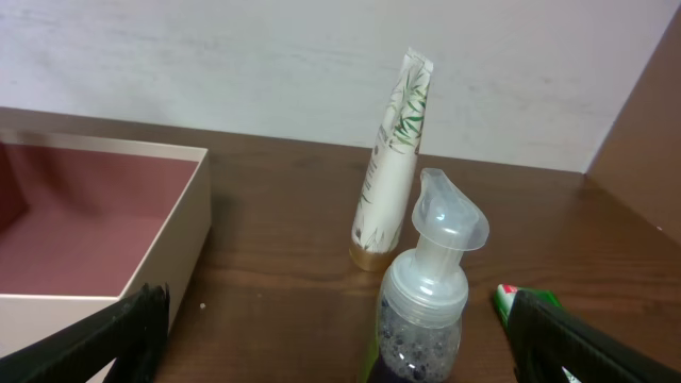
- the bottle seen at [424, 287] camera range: 16.6 centimeters
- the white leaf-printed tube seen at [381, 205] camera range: 31.3 centimeters
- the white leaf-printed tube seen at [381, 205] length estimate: 20.7 centimeters
